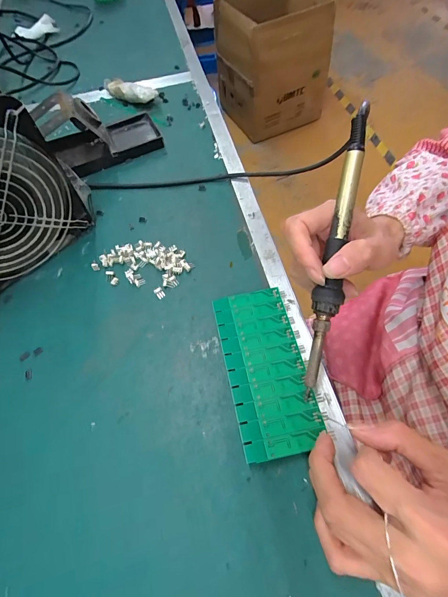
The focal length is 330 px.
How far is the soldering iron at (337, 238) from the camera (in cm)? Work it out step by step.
Opposite edges: (353, 119), (314, 389)
True size parallel to the image plane ~ 19.8 cm
Size in the image = sqrt((353 - 314)**2 + (389 - 119)**2) = 273 px
Distance from the camera = focal length * true size / size in the image = 330 * 19.8 / 273 = 23.9 cm
